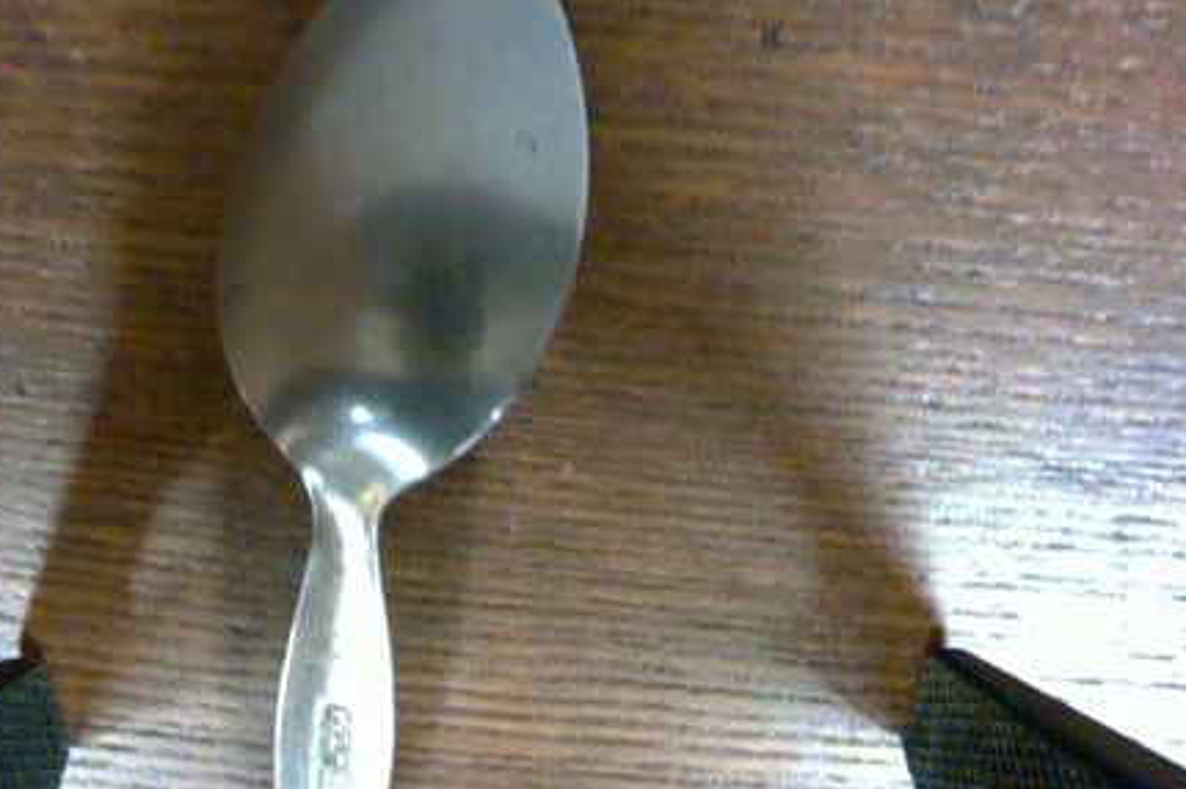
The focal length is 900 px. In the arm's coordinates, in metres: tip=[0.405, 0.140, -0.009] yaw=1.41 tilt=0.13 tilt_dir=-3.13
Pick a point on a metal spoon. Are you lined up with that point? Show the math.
Metal spoon: pixel (406, 219)
Going straight down, the gripper lands at: (481, 690)
Offset right in the picture ≈ -0.006 m
Offset up in the picture ≈ 0.052 m
Picture right, in the arm's axes = (cos(yaw), sin(yaw)) = (cos(1.41), sin(1.41)) = (0.160, 0.987)
Picture up, in the arm's axes = (-sin(yaw), cos(yaw)) = (-0.987, 0.160)
Move = offset right × picture right + offset up × picture up = -0.006 × (0.160, 0.987) + 0.052 × (-0.987, 0.160) = (-0.052, 0.002) m
Goal = tip + move = (0.405, 0.140) + (-0.052, 0.002) = (0.353, 0.142) m
Distance to move = √((-0.052)² + 0.002²) = 0.052 m
Lined up (within 0.02 m)? 0.052 ≥ 0.02, so no
